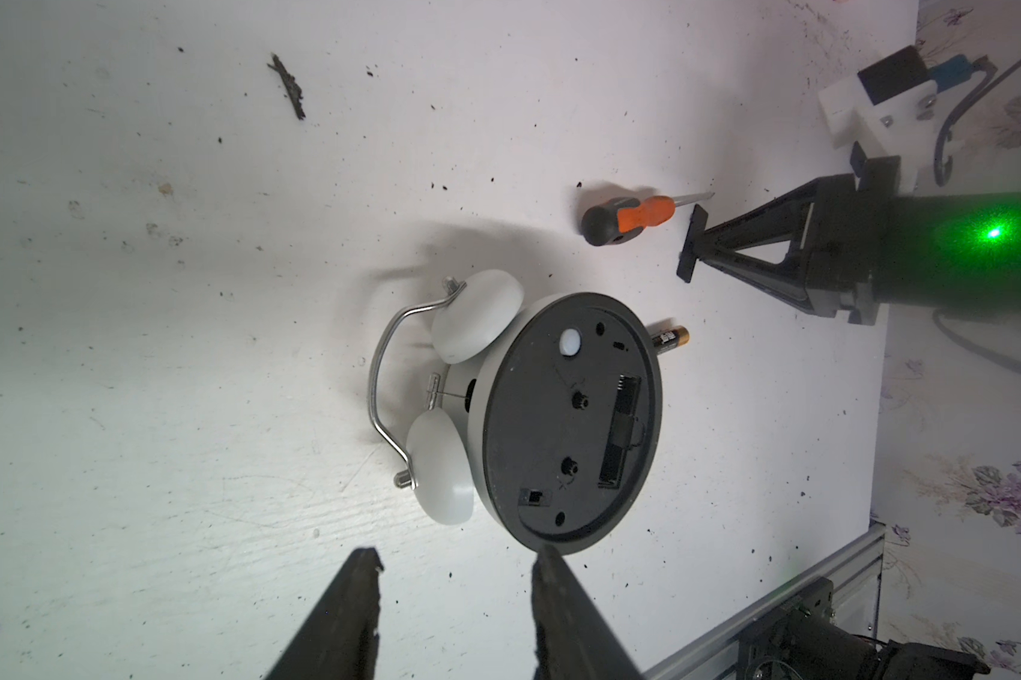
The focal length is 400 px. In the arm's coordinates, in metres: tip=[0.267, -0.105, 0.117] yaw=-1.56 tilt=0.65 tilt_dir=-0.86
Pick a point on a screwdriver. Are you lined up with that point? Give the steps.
Screwdriver: at (614, 220)
Spot straight below the gripper: (340, 438)
Offset right in the picture ≈ 0.154 m
Offset up in the picture ≈ 0.103 m
Picture right, in the arm's axes = (cos(yaw), sin(yaw)) = (cos(-1.56), sin(-1.56)) = (0.011, -1.000)
Picture up, in the arm's axes = (-sin(yaw), cos(yaw)) = (1.000, 0.011)
Move = offset right · picture right + offset up · picture up = 0.154 · (0.011, -1.000) + 0.103 · (1.000, 0.011) = (0.105, -0.153) m
New position = tip + move = (0.267, -0.105) + (0.105, -0.153) = (0.372, -0.258) m
Length of the move = √(0.105² + (-0.153)²) = 0.186 m
Lined up (within 0.02 m)? 0.186 ≥ 0.02, so no
